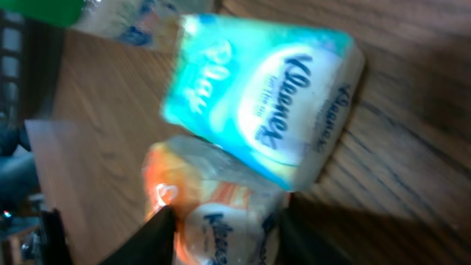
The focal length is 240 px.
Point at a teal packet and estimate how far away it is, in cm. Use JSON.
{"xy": [267, 73], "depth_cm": 7.4}
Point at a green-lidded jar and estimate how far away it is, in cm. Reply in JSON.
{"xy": [57, 12], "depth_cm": 9.4}
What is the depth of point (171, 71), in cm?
16.2
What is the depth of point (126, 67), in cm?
20.5
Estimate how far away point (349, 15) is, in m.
0.09
